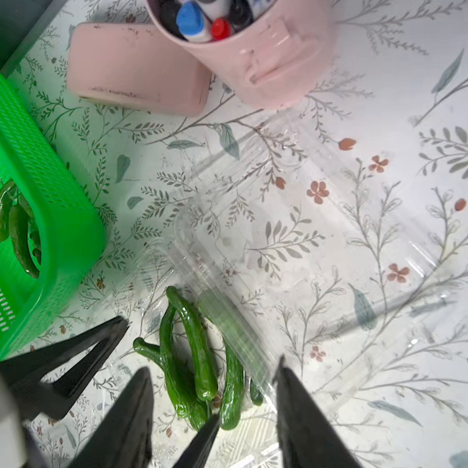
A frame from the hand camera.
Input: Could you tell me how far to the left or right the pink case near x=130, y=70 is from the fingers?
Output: 8.4 centimetres left
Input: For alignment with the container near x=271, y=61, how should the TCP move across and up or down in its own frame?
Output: 3.0 centimetres right, 8.9 centimetres up
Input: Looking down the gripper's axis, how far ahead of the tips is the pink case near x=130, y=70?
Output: about 24.3 centimetres
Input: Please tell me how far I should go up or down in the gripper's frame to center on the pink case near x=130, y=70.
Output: 8.3 centimetres up
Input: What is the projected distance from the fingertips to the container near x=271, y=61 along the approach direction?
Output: about 12.4 centimetres
